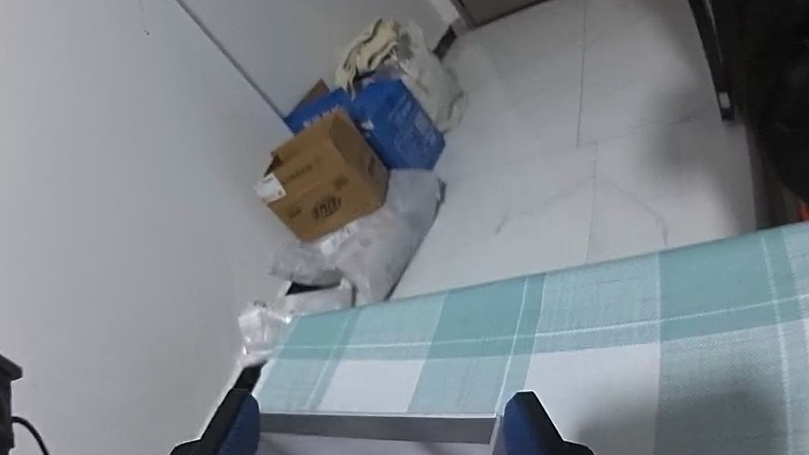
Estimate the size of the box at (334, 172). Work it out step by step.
True size ≈ 28.5 cm
Opposite edges: (276, 214), (370, 147)
Size in the image = √((370 - 276)² + (214 - 147)²) = 115 px
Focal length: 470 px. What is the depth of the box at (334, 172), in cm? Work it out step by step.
Distance = focal length × true size / size in the image = 470 × 28.5 / 115 = 116.5 cm
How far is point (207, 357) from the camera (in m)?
1.052
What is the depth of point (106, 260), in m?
0.886
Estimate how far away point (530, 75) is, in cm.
143.5
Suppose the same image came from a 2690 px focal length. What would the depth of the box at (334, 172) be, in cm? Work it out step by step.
Distance = focal length × true size / size in the image = 2690 × 28.5 / 115 = 666.7 cm
